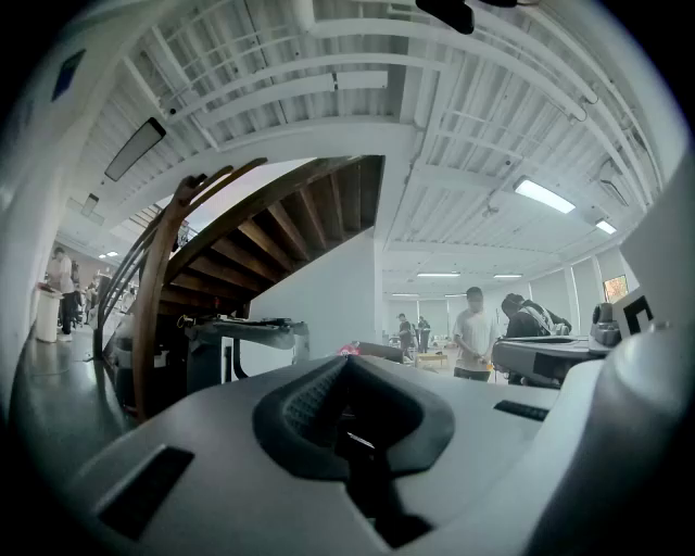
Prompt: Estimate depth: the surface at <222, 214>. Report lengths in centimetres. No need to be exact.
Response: It's roughly 116 centimetres from the lens.

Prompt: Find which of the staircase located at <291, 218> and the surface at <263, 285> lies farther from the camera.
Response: The surface at <263, 285> is the more distant one.

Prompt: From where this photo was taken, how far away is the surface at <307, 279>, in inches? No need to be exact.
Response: It's about 93 inches away.

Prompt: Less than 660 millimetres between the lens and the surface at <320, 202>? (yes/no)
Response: no

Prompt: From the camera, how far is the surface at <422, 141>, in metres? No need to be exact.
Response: It's about 1.01 metres away.

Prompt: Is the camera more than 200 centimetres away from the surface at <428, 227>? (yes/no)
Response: yes

